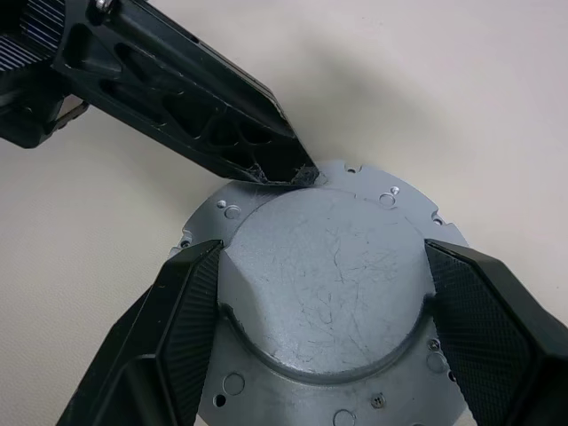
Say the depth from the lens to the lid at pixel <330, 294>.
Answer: about 8.9 cm
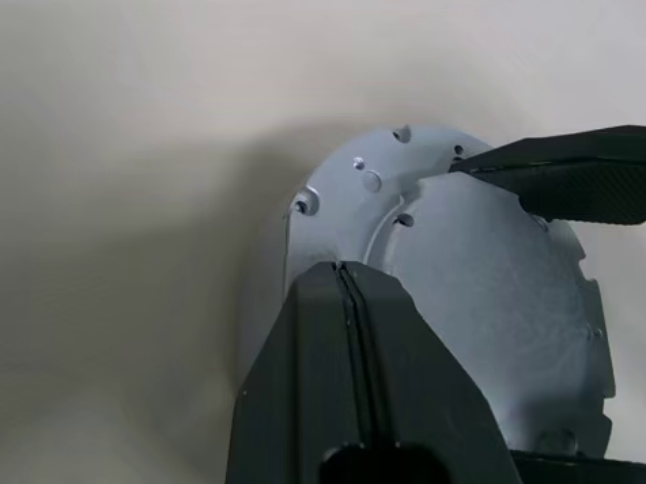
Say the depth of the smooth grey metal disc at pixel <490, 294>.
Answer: about 12.4 cm
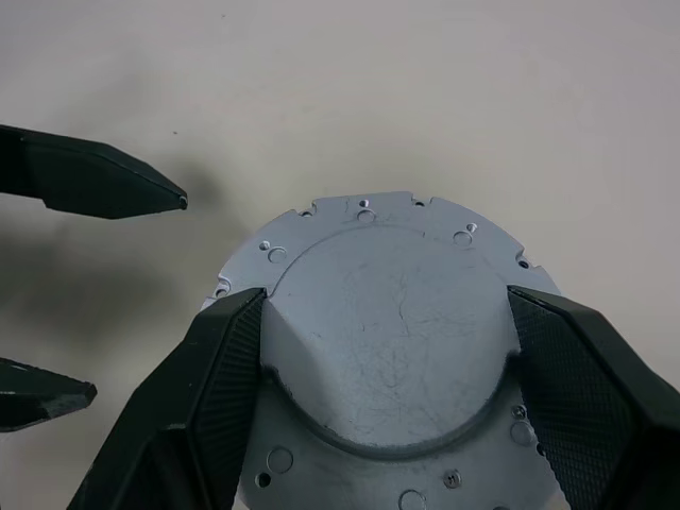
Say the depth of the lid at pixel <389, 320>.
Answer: about 9.3 cm
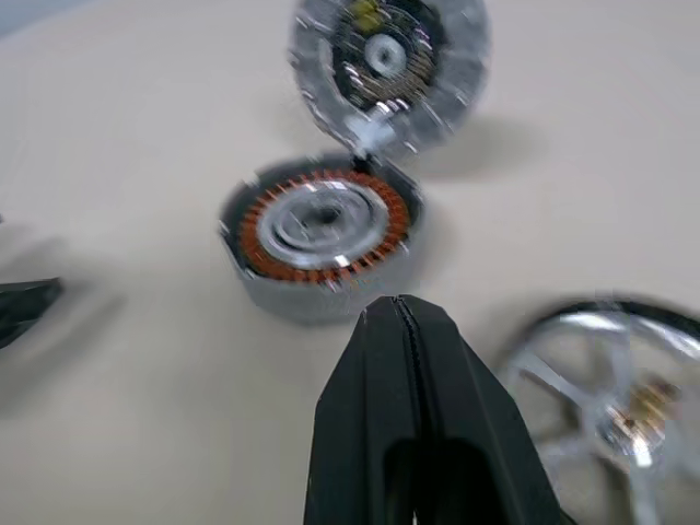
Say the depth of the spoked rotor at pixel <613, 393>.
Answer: about 14.3 cm
